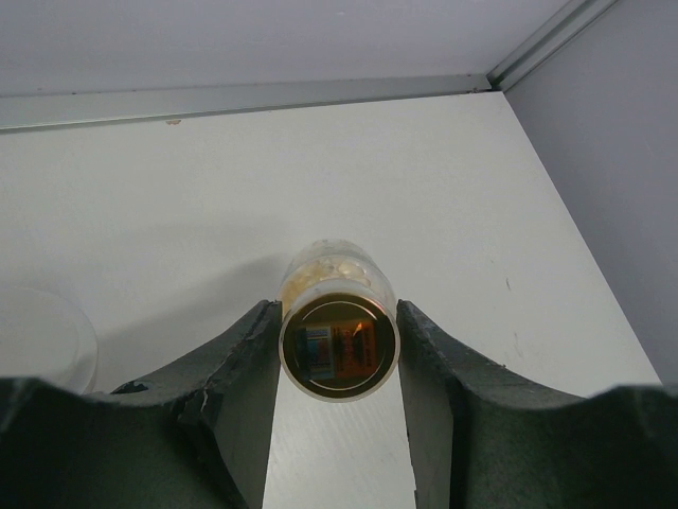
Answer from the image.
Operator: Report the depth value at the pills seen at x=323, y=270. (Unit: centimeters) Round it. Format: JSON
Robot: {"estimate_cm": 14}
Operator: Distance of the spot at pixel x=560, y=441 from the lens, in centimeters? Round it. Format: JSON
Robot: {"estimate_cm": 4}
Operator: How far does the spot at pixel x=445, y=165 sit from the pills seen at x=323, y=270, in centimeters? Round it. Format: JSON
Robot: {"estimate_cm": 29}
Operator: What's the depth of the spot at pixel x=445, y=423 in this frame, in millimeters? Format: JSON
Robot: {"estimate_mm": 77}
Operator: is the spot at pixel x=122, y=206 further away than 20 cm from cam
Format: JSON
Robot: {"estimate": true}
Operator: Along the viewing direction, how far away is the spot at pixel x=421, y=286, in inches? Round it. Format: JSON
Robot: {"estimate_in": 13}
